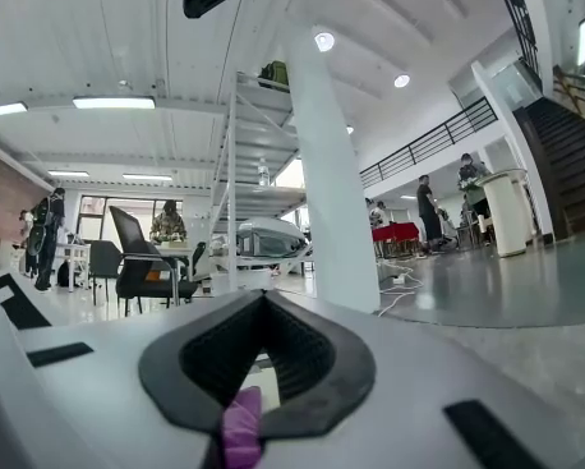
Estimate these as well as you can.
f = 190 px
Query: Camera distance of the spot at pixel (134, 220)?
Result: 133 cm.
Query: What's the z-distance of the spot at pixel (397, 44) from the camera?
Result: 352 cm.
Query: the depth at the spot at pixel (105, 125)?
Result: 212 cm.
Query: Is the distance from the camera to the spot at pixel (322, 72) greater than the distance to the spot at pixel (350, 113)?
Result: No.
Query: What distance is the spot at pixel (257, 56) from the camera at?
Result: 166 cm.
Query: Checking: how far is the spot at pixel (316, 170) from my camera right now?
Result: 100 cm.
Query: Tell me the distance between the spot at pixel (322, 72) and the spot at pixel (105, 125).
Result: 374 cm.
